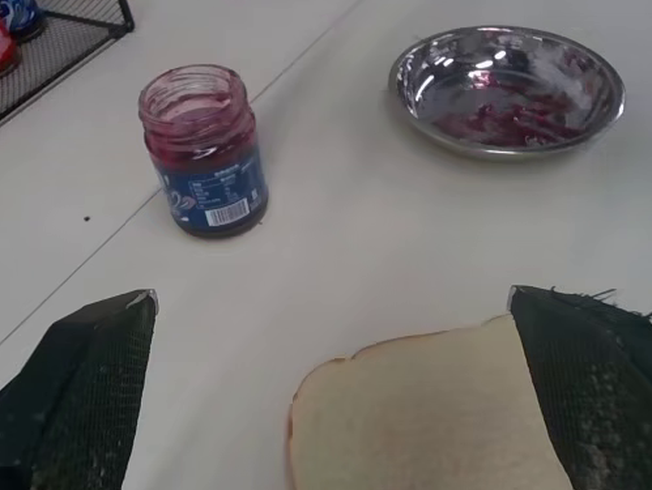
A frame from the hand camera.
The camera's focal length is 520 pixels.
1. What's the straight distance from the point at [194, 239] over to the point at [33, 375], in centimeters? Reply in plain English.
Measured point to point, the point at [194, 239] and the point at [33, 375] are 23.5 centimeters apart.
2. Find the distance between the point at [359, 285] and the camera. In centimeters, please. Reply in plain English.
Along the camera's viewing axis, the point at [359, 285] is 26.7 centimeters out.
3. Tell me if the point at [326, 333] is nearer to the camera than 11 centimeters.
no
